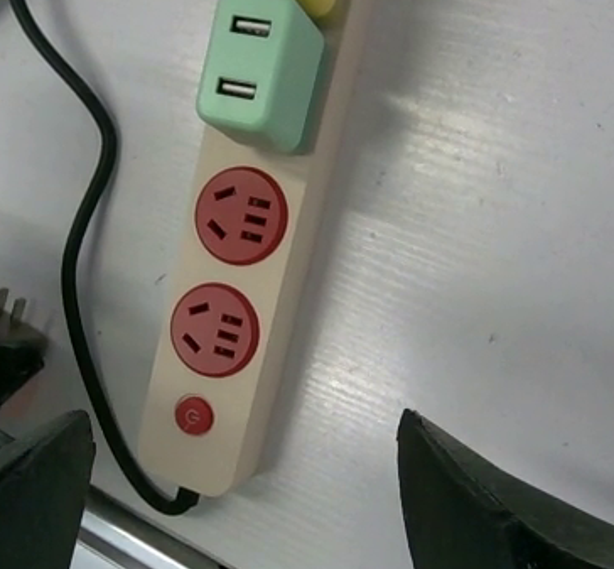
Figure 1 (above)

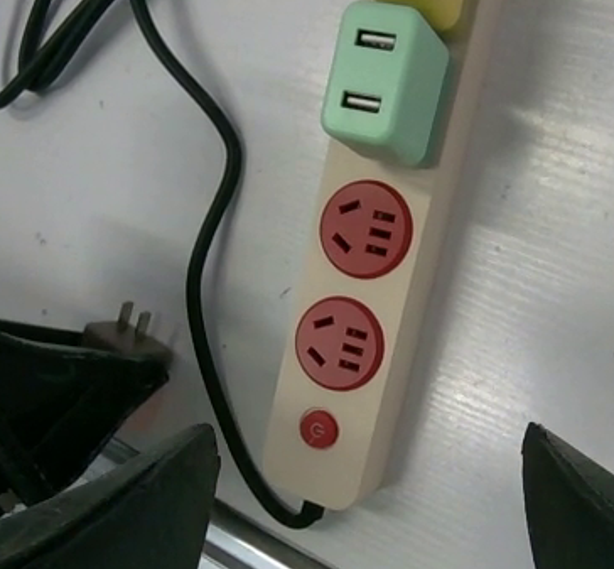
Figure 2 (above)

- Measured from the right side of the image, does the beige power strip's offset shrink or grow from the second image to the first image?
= grow
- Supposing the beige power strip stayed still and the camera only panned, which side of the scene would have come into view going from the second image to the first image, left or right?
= right
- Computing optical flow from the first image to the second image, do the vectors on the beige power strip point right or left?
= right
